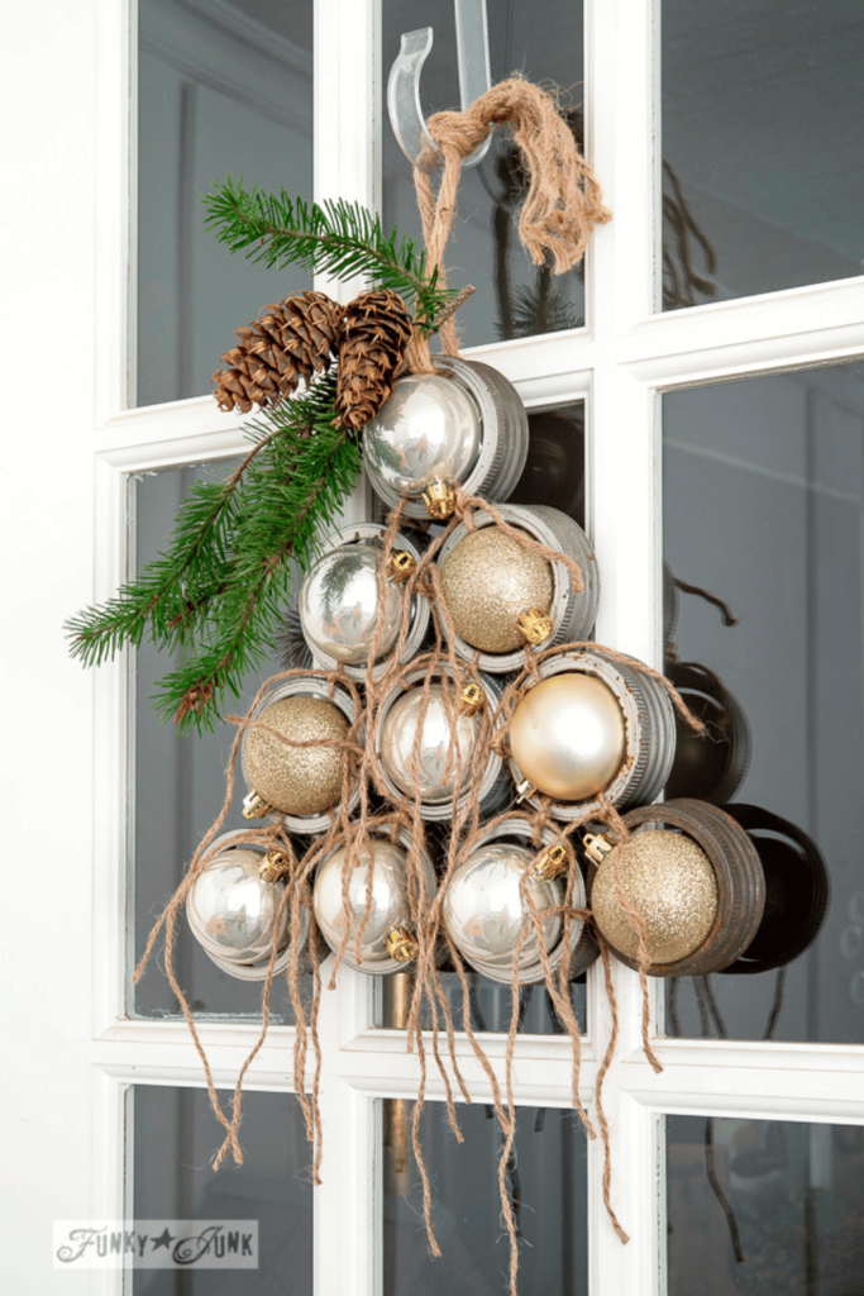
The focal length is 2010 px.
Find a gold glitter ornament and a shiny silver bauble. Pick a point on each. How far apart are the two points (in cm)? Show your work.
Gold glitter ornament: at (657, 896), depth ≈ 86.4 cm
Shiny silver bauble: at (238, 914), depth ≈ 95.8 cm
Difference in the image plane ≈ 18.9 cm
Depth difference = 95.8 − 86.4 = 9.4 cm
Total distance = √(difference in the image plane² + depth difference²) = √(18.9² + 9.4²) = 21.1 cm
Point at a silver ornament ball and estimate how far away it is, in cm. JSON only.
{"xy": [500, 909], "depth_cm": 88.6}
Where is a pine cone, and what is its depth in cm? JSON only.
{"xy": [370, 355], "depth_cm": 92.5}
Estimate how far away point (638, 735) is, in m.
0.89
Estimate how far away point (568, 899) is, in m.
0.90
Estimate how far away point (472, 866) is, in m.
0.90
